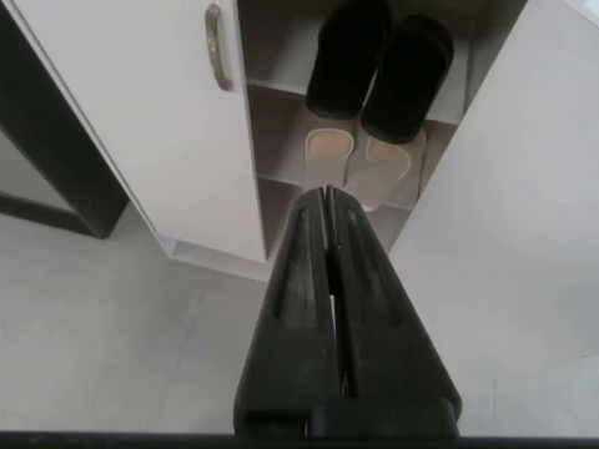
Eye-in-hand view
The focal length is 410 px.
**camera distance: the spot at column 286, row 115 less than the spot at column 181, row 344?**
yes

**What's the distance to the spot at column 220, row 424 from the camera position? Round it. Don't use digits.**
ninety-nine centimetres

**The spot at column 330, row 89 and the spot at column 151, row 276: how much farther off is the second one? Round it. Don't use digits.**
fifty-four centimetres

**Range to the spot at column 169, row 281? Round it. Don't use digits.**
one hundred fifteen centimetres

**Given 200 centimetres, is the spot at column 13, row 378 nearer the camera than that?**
yes

